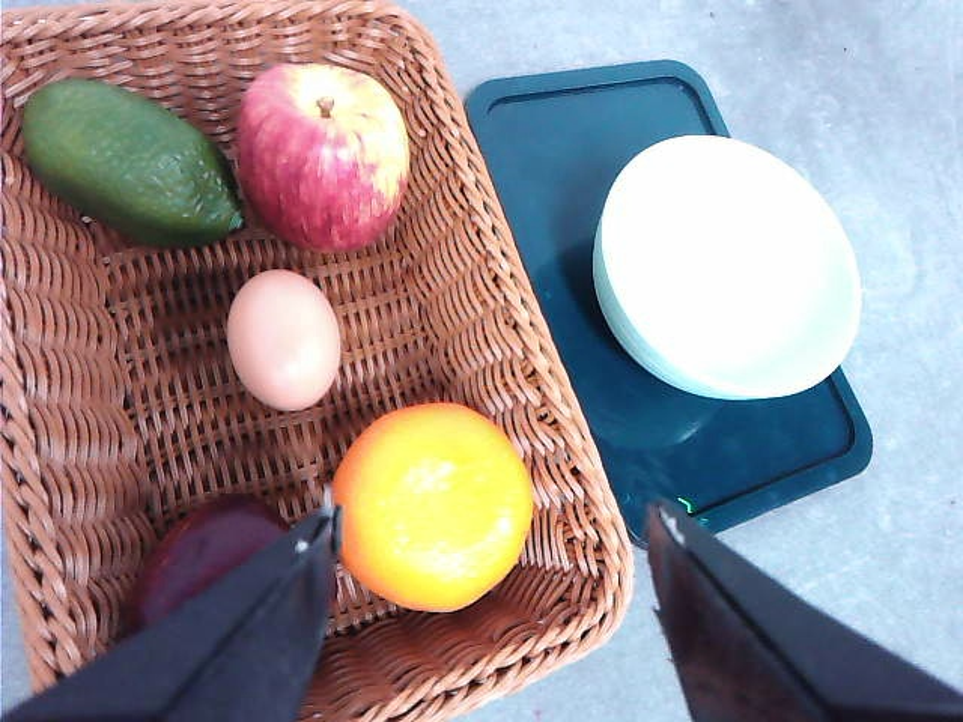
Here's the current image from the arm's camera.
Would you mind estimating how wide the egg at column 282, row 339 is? Maybe 0.042 m.
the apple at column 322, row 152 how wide 0.067 m
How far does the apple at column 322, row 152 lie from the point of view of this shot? Approximately 0.264 m.
